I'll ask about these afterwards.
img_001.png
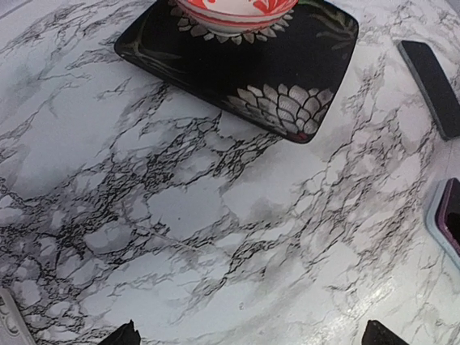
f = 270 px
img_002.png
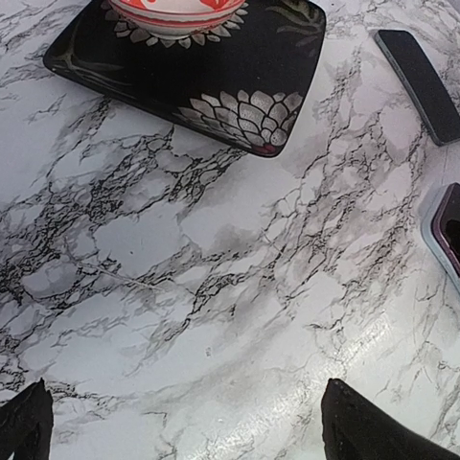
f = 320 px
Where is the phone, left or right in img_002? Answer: right
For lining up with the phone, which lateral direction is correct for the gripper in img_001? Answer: right
